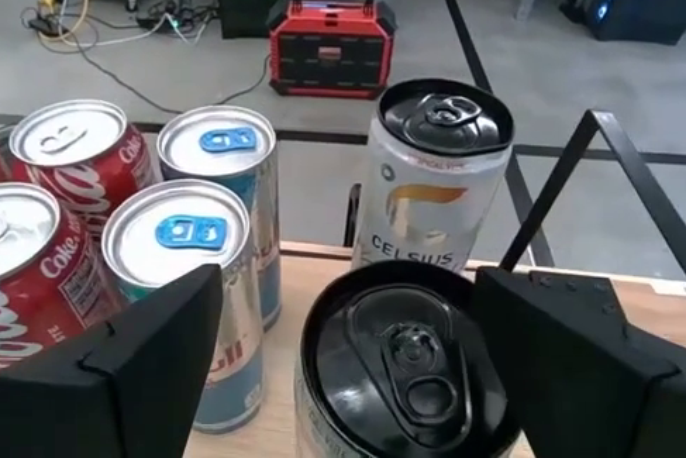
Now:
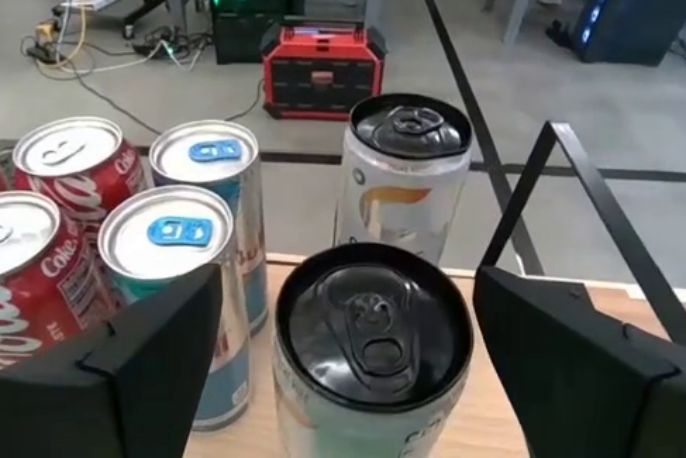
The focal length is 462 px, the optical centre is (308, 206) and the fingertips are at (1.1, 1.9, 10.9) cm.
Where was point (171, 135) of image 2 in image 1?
[180, 122]
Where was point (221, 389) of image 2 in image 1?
[232, 394]
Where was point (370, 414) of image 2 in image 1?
out of view
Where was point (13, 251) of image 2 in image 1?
[9, 249]
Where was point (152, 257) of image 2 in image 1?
[161, 261]
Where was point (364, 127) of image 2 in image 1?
[393, 117]
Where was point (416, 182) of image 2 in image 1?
[451, 180]
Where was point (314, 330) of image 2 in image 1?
[346, 364]
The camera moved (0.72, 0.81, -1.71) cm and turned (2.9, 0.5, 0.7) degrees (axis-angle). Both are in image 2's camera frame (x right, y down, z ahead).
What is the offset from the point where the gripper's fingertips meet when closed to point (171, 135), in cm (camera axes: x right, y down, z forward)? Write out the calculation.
Same point in image 1: (180, 122)
Lens distortion: small
Without the rotation = (180, 122) rotated by (-2.9, -0.5, -0.7) degrees = (176, 147)
Disparity in y = 147 - 135 = 12 px
Pixels from centre = 147 - 206 = -59 px
Depth = (focal length * move down - pixels from centre * move ahead) / disparity = (462 * 0.81 - (-59) * (-1.71)) / 12 = (374.22 - 100.89) / 12 = 273.33 / 12 = 22.8 cm
Right of the camera = (x - centre x) * depth / focal length = (171 - 308) * 22.8 / 462 = -6.8 cm
Down from the camera = (y - centre y) * depth / focal length = (135 - 206) * 22.8 / 462 = -3.5 cm
Offset = (right, down, depth) - fingertips = (-6.8, -3.5, 22.8) - (1.1, 1.9, 10.9) = (-7.9, -5.4, 11.9) cm
If I closed now, would that point be between the fingertips? no
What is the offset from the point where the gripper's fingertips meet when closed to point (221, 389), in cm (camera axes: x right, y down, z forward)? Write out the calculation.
Same point in image 1: (232, 394)
Lens distortion: small
Without the rotation = (232, 394) rotated by (-2.9, -0.5, -0.7) degrees = (229, 423)
Disparity in y = 423 - 389 = 34 px
Pixels from centre = 423 - 206 = 217 px
Depth = (focal length * move down - pixels from centre * move ahead) / disparity = (462 * 0.81 - 217 * (-1.71)) / 34 = (374.22 - (-371.07)) / 34 = 745.29 / 34 = 21.9 cm
Right of the camera = (x - centre x) * depth / focal length = (221 - 308) * 21.9 / 462 = -4.1 cm
Down from the camera = (y - centre y) * depth / focal length = (389 - 206) * 21.9 / 462 = 8.7 cm
Offset = (right, down, depth) - fingertips = (-4.1, 8.7, 21.9) - (1.1, 1.9, 10.9) = (-5.2, 6.8, 11.0) cm
If I closed now, would that point be between the fingertips? no
